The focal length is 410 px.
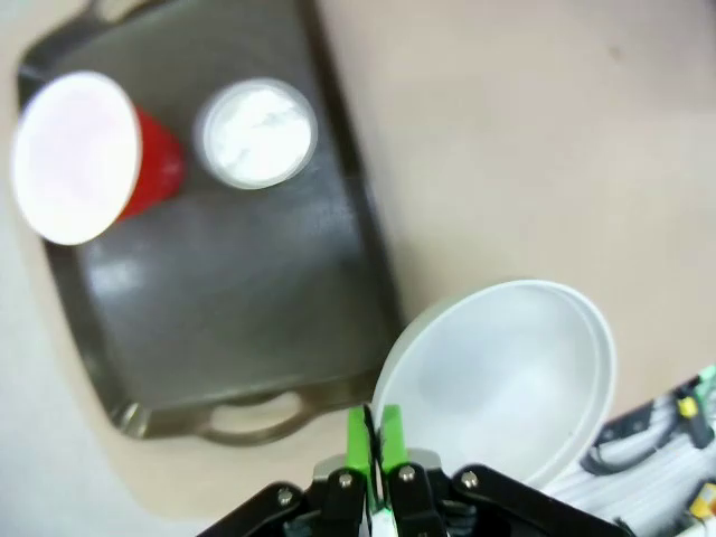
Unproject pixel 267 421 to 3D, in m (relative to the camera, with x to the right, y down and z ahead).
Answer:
(-0.076, 0.124, 0.322)

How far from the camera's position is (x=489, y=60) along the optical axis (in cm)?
28.2

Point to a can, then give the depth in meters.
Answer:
(256, 131), 0.180 meters

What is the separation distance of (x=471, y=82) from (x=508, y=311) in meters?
0.22

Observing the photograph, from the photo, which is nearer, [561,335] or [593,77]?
[561,335]

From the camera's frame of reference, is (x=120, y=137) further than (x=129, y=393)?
No

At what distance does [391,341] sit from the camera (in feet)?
1.06

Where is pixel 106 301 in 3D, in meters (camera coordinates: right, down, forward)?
(-0.221, 0.024, 0.310)

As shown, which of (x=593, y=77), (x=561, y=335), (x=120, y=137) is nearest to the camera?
(x=561, y=335)

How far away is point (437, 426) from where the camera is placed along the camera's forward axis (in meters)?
0.16

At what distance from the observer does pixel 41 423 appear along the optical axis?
342mm

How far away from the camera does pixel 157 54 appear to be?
0.27 m

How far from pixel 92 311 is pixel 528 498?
0.36m

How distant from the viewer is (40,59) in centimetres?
25.3

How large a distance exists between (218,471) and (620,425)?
0.56 meters

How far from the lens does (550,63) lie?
0.28m

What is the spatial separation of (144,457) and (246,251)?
9.78 inches

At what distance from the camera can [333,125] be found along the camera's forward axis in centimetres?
28.6
